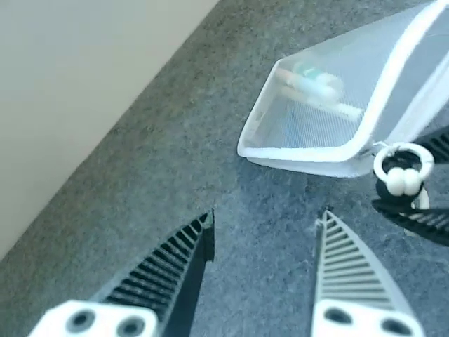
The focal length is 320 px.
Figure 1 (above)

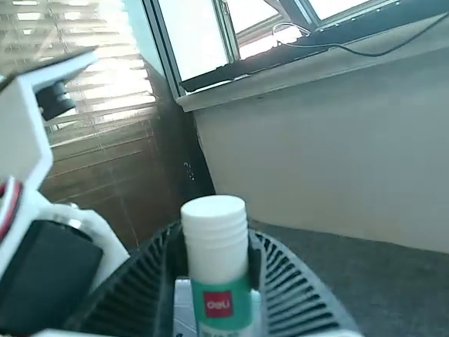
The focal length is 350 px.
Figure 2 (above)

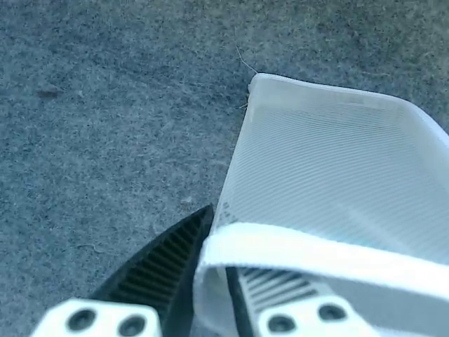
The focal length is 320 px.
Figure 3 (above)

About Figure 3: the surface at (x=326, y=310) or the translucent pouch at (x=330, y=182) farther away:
translucent pouch at (x=330, y=182)
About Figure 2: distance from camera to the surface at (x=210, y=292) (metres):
0.115
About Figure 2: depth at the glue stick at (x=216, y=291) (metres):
0.115
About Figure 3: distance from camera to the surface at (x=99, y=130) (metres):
0.276
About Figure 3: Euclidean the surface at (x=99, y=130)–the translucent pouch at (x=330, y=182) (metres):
0.198
